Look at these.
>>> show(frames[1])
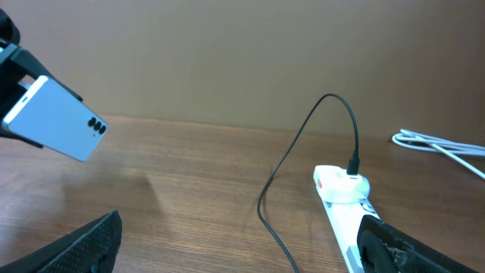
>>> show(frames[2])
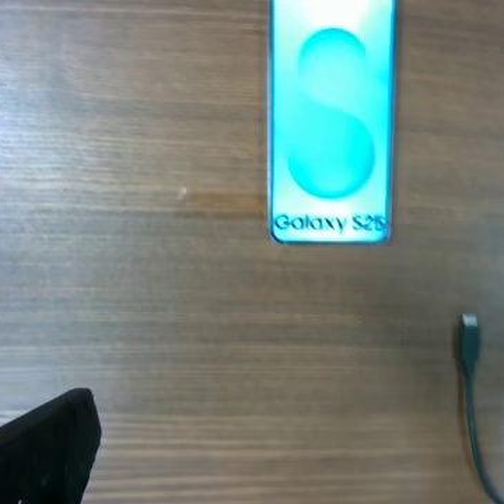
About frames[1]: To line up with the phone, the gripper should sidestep left.
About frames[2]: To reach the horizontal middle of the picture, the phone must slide left.
